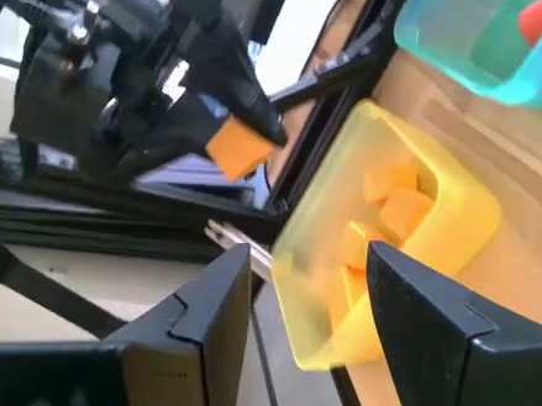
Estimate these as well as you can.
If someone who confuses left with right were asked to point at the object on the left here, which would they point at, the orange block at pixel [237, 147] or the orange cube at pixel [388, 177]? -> the orange cube
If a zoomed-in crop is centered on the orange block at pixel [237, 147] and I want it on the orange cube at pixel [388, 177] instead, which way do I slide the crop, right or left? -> right
